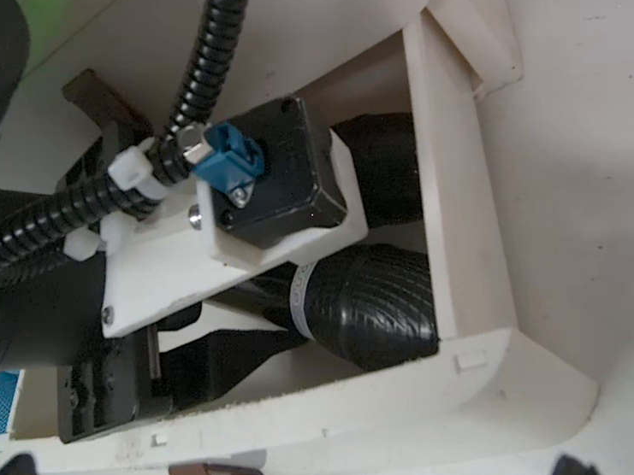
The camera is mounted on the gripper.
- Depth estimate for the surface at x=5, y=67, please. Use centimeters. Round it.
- 12 centimeters.
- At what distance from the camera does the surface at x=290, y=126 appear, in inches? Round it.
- 6 inches.
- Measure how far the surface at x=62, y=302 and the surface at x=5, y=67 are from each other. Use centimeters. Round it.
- 9 centimeters.
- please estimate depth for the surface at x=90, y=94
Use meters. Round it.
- 0.21 meters.
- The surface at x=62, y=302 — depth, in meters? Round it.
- 0.19 meters.
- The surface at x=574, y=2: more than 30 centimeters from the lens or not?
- No.
